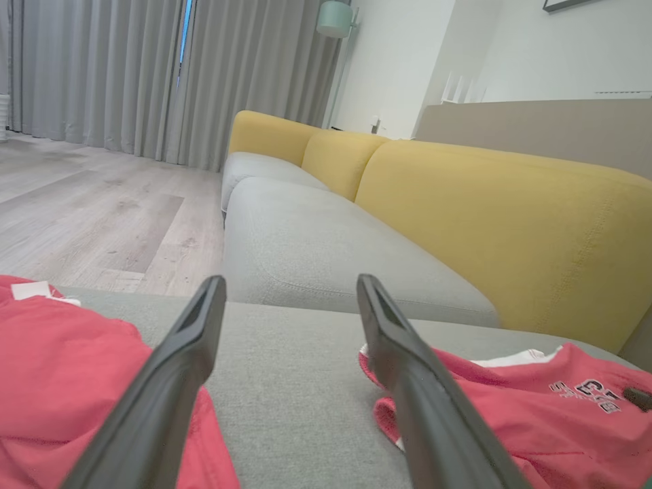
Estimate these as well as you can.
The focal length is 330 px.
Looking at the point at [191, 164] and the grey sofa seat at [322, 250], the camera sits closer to the grey sofa seat at [322, 250].
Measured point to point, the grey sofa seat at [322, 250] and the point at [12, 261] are 101 centimeters apart.
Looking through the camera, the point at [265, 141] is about 267 centimeters away.
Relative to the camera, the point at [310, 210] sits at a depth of 101 centimeters.
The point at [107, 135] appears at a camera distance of 303 centimeters.
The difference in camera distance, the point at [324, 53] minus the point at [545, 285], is 267 centimeters.
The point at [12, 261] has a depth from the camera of 93 centimeters.
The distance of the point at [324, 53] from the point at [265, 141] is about 140 centimeters.
